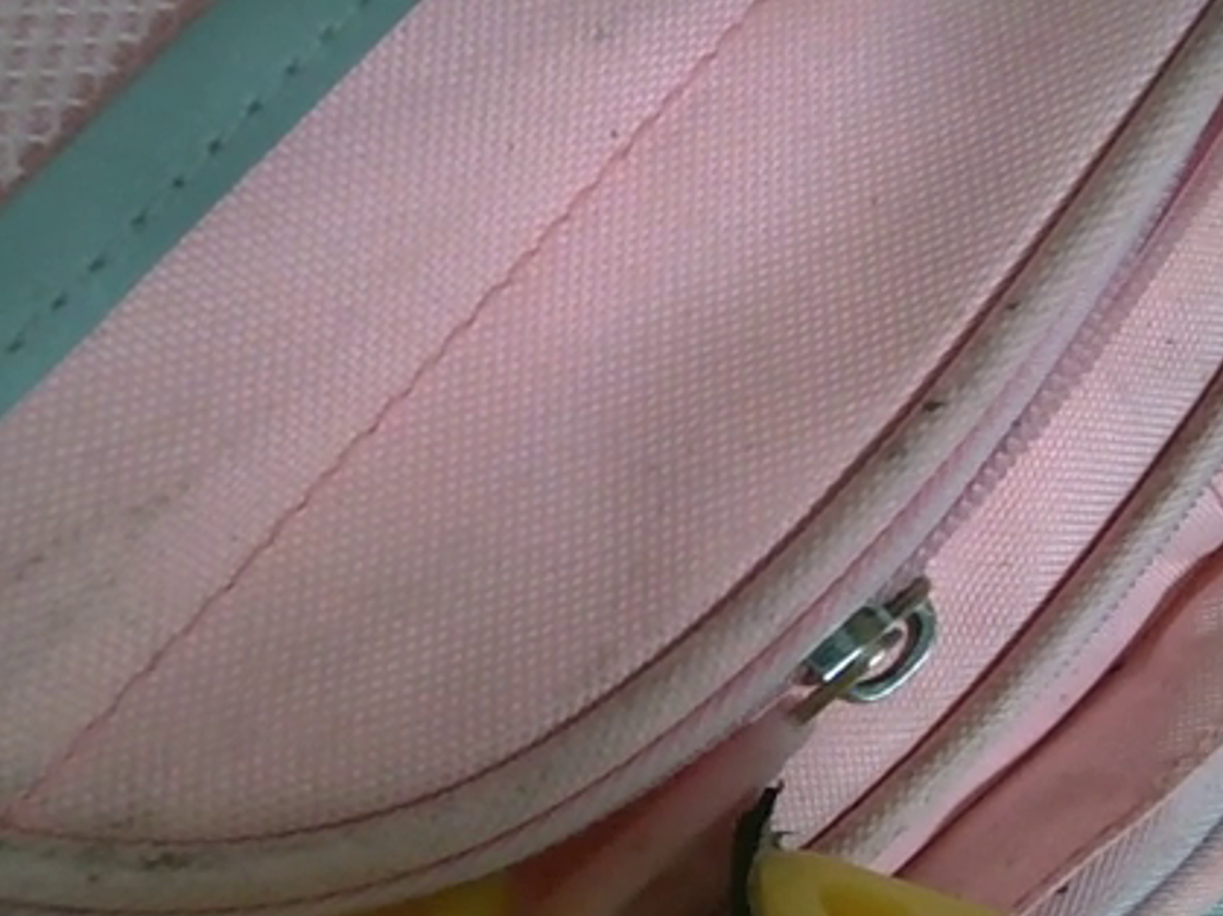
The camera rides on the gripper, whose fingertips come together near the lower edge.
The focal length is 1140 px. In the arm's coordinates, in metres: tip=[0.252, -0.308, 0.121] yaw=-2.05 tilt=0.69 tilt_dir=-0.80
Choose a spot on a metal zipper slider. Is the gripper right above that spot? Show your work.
Metal zipper slider: pixel (880, 649)
Spot straight below the gripper: (633, 901)
Error right in the image: about 0.018 m
Error up in the image: about 0.020 m
Image right, in the arm's axes = (cos(yaw), sin(yaw)) = (cos(-2.05), sin(-2.05)) = (-0.461, -0.887)
Image up, in the arm's axes = (-sin(yaw), cos(yaw)) = (0.887, -0.461)
Move = error right * image right + error up * image up = 0.018 * (-0.461, -0.887) + 0.020 * (0.887, -0.461) = (0.009, -0.025) m
Target = tip + move = (0.252, -0.308) + (0.009, -0.025) = (0.261, -0.333) m
Distance to move = sqrt(0.009^2 + (-0.025)^2) = 0.027 m
Lined up (within 0.02 m)? 0.027 >= 0.02, so no
